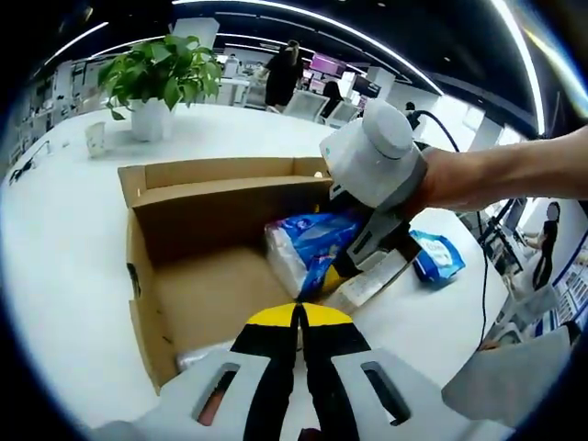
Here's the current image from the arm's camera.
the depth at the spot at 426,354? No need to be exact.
18 cm
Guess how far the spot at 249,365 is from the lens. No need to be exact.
5 cm
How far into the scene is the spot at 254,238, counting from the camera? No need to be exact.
25 cm
